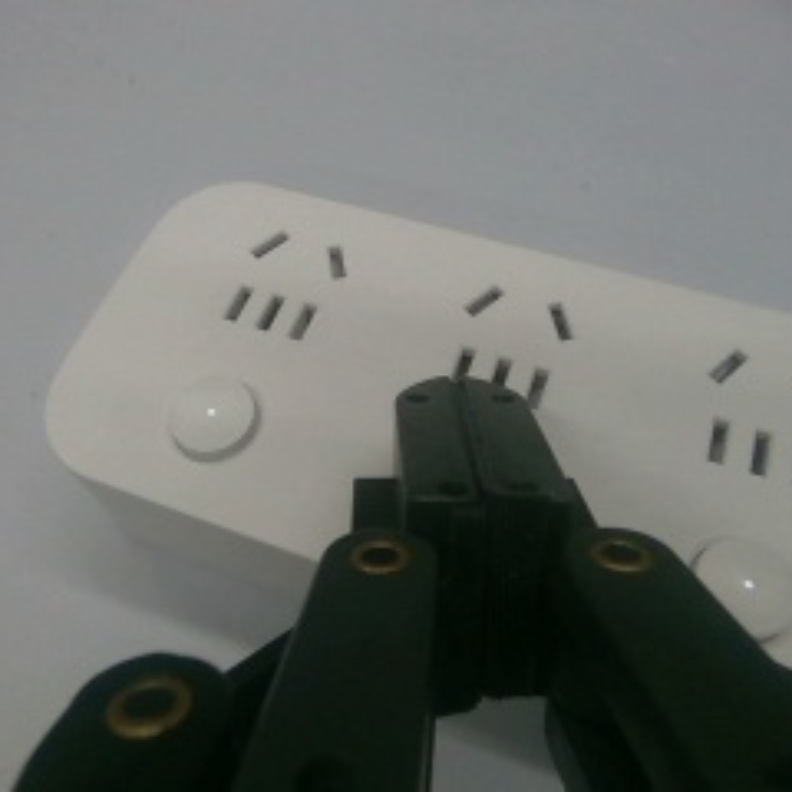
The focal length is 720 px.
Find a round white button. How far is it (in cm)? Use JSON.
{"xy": [212, 420], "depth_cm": 11.7}
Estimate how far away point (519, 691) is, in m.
0.079
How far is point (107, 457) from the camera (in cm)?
11.7
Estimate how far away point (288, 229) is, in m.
0.140
